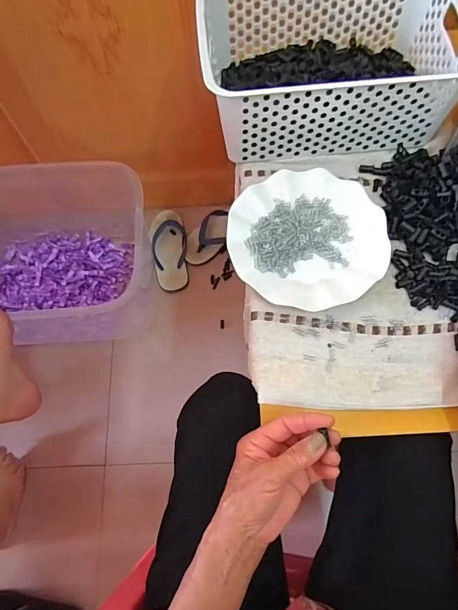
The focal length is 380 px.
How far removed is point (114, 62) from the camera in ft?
2.398

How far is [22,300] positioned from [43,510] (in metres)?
0.495

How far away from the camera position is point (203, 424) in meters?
0.485

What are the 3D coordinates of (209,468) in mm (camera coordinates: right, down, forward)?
(-25, 208, 468)

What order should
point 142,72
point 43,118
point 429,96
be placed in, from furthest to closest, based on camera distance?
point 43,118 → point 142,72 → point 429,96

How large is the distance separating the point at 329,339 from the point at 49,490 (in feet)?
2.537

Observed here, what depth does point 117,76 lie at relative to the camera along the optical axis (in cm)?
75.2

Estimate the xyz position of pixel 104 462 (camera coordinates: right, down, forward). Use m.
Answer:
(-0.281, 0.361, 0.846)

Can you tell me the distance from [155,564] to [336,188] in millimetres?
508

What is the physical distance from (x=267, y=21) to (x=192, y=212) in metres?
0.550

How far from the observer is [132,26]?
2.241ft

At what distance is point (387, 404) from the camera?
0.401m

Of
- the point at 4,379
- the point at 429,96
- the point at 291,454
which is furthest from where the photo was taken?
the point at 4,379

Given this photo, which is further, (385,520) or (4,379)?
(4,379)

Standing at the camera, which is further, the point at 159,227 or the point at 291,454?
the point at 159,227

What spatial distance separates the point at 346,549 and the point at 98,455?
0.624m

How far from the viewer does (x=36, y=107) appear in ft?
2.623

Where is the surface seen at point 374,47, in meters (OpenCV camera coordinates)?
(0.208, -0.363, 0.582)

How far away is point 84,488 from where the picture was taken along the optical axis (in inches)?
32.84

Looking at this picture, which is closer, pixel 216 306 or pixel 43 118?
pixel 43 118

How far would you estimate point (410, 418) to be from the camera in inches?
15.91

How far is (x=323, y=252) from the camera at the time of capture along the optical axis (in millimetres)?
468

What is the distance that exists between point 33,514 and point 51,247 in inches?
25.23
